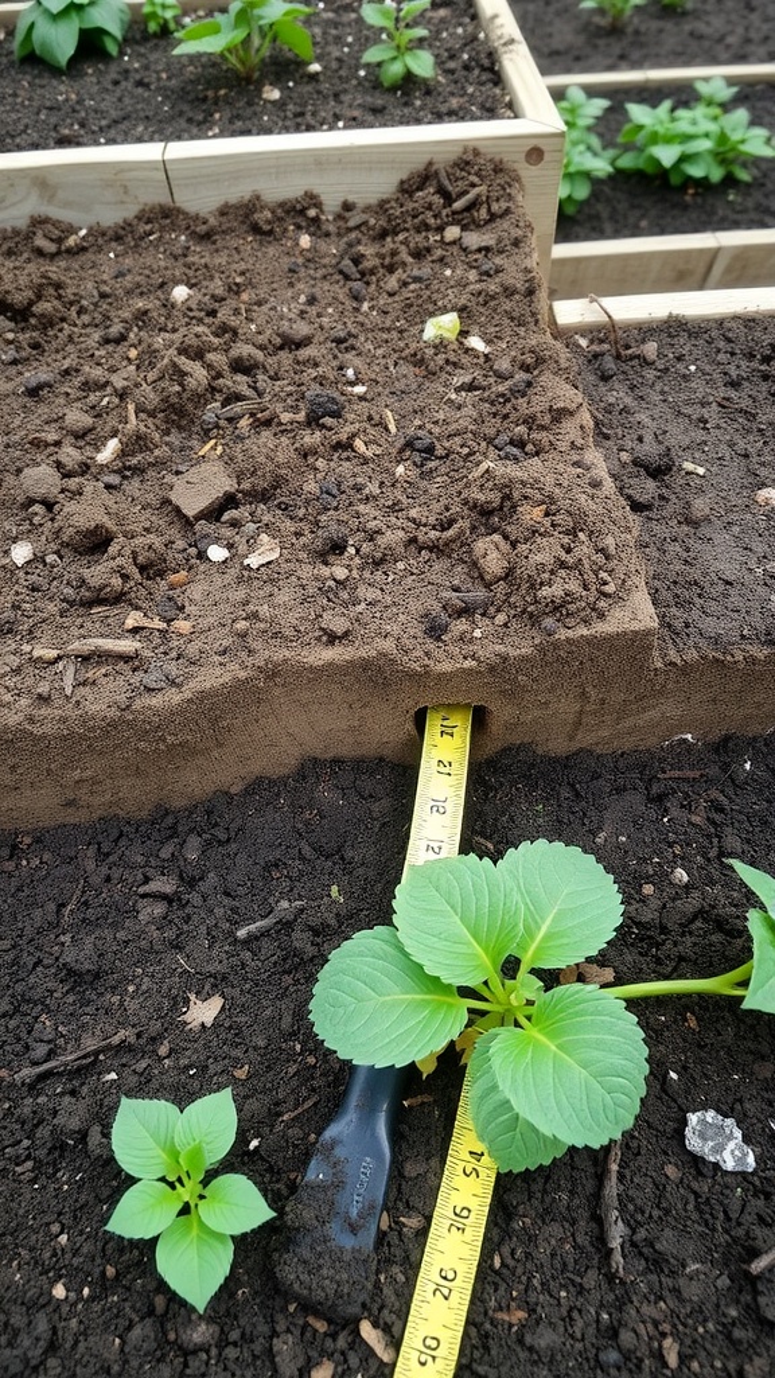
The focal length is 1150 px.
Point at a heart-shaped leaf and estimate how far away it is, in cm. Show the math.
Location: (382, 1003)
Opposite edges: (319, 976), (456, 1035)
Size in pixels = √((456 − 319)² + (1035 − 976)²) = 149 px
Physical size ≈ 6.8 cm
Distance = focal length × physical size / size in pixels = 1150 × 6.8 / 149 = 52.5 cm
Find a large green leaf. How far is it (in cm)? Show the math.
Location: (573, 1066)
Opposite edges: (534, 1009), (622, 1129)
Size in pixels = √((622 − 534)² + (1129 − 1009)²) = 149 px
Physical size ≈ 6.3 cm
Distance = focal length × physical size / size in pixels = 1150 × 6.3 / 149 = 48.6 cm
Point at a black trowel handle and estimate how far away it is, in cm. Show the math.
Location: (361, 1152)
Opposite edges: (343, 1245), (374, 1067)
Size in pixels = √((374 − 343)² + (1245 − 1067)²) = 181 px
Physical size ≈ 8.2 cm
Distance = focal length × physical size / size in pixels = 1150 × 8.2 / 181 = 52.1 cm
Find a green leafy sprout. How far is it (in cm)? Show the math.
Location: (185, 1190)
Opposite edges: (163, 1101), (207, 1303)
Size in pixels = √((207 − 163)² + (1303 − 1101)²) = 207 px
Physical size ≈ 8.8 cm
Distance = focal length × physical size / size in pixels = 1150 × 8.8 / 207 = 48.9 cm
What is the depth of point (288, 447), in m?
0.663
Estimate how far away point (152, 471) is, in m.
0.668
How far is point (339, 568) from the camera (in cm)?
61.7
